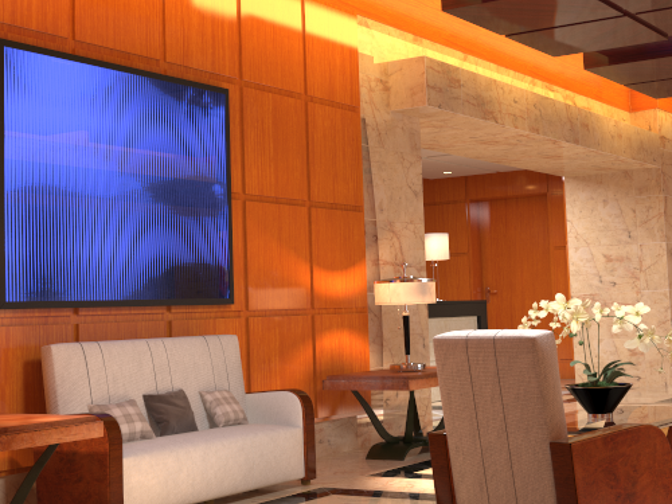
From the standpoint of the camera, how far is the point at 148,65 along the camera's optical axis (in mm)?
7429

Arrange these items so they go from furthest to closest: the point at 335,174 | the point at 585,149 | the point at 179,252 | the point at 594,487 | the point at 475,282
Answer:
the point at 475,282, the point at 585,149, the point at 335,174, the point at 179,252, the point at 594,487

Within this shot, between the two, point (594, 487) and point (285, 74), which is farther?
point (285, 74)

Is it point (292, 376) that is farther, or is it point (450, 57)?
point (450, 57)

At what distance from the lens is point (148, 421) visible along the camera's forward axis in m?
6.78

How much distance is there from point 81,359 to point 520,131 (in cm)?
616

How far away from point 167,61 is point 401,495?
121 inches

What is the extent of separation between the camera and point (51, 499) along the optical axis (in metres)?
6.15

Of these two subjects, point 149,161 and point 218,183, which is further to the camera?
point 218,183

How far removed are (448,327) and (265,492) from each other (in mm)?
7133

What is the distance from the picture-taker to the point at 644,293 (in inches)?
594

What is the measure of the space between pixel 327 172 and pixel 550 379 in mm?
5015

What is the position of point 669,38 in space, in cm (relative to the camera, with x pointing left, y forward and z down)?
(-297, 1050, -190)

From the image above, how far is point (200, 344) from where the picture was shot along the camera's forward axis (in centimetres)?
731

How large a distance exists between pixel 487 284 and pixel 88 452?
12.6m

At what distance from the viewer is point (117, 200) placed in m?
7.06

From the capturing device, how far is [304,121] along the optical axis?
8.87 m

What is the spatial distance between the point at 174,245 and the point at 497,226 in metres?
11.1

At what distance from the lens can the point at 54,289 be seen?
21.7 ft

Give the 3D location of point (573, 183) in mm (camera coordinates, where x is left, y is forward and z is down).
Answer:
(-3122, 15635, -905)

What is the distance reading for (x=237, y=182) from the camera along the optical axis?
8130mm

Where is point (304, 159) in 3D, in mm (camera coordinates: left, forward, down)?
(235, 8837, -692)

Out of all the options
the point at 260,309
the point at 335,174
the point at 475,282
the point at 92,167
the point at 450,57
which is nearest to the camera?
the point at 92,167
